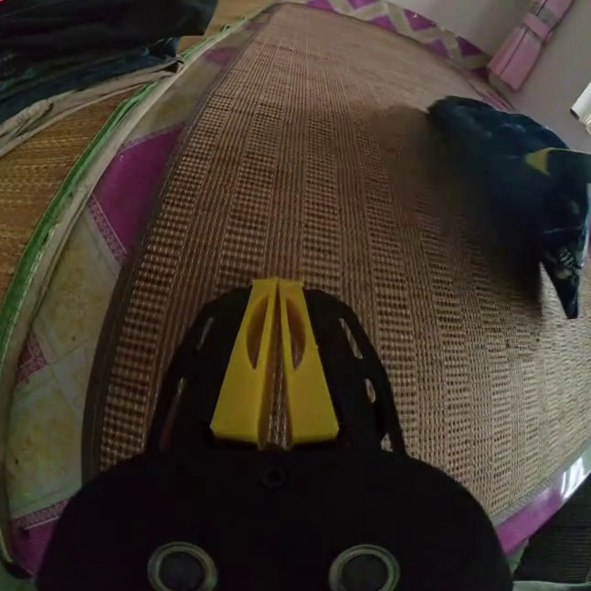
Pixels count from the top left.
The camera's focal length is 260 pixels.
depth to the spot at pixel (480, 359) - 20 cm
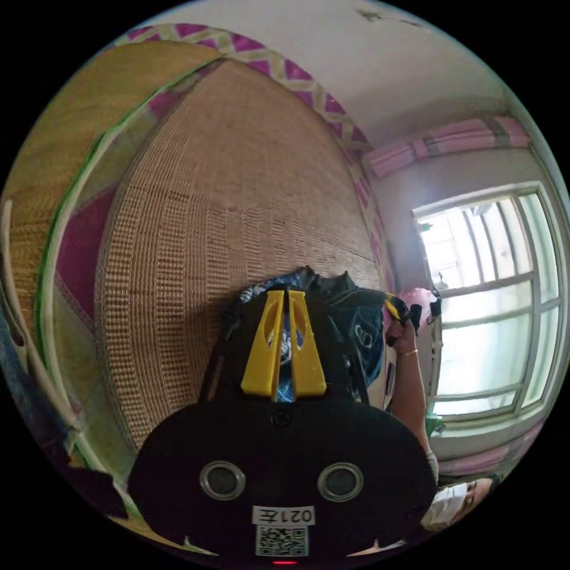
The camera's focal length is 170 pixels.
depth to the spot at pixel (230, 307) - 20 cm
